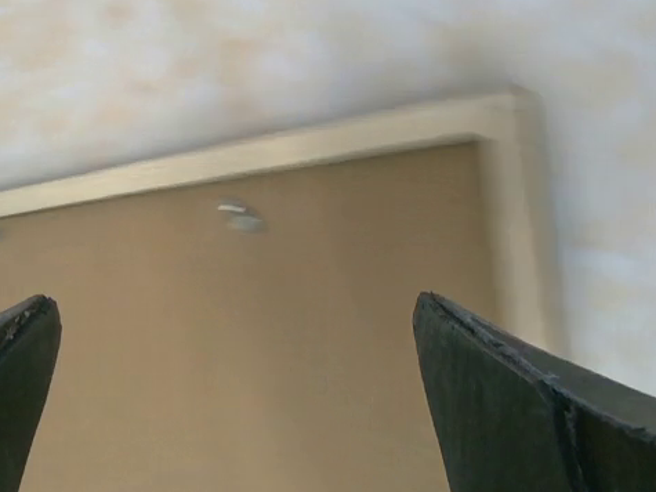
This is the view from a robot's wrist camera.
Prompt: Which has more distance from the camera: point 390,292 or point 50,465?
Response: point 50,465

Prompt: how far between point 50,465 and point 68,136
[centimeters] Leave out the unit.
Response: 20.0

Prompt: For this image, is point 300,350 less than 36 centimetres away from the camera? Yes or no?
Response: yes

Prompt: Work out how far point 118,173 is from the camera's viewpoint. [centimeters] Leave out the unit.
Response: 31.4

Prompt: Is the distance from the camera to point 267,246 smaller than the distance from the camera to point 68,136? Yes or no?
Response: yes

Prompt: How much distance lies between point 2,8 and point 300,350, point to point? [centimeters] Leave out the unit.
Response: 28.7

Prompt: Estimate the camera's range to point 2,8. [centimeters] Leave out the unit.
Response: 35.1

